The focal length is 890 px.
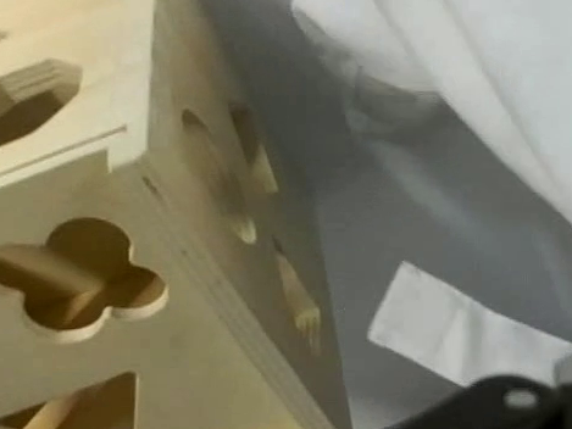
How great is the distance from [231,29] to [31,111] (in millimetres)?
93

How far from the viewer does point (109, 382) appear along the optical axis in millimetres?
290

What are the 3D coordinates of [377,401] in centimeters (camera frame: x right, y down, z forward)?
(5.1, 10.5, 50.2)

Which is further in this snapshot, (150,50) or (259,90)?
(259,90)

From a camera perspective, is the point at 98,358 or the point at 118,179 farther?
the point at 98,358

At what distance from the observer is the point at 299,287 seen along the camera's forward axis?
32.4 centimetres

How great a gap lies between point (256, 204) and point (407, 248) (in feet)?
0.479

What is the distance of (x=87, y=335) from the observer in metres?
0.269

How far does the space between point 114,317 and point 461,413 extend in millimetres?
166

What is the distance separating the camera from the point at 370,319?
46.1 centimetres

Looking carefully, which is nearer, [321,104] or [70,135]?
[70,135]

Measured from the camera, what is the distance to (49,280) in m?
0.272

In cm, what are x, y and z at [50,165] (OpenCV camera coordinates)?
(-5.5, -1.2, 23.3)

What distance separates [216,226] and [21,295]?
0.055 metres

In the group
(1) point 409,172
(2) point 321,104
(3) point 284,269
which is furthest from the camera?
(1) point 409,172

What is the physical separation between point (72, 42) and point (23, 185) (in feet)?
0.213

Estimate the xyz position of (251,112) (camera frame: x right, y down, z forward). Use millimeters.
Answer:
(-12, -39, 359)

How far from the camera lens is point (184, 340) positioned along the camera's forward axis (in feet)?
0.885

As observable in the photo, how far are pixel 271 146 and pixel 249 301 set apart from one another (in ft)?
0.412

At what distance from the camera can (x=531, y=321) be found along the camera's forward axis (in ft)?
1.550

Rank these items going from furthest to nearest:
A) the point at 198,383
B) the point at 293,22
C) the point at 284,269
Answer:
the point at 293,22, the point at 284,269, the point at 198,383

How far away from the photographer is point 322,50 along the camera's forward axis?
35.6 cm

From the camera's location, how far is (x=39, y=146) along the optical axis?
0.792ft
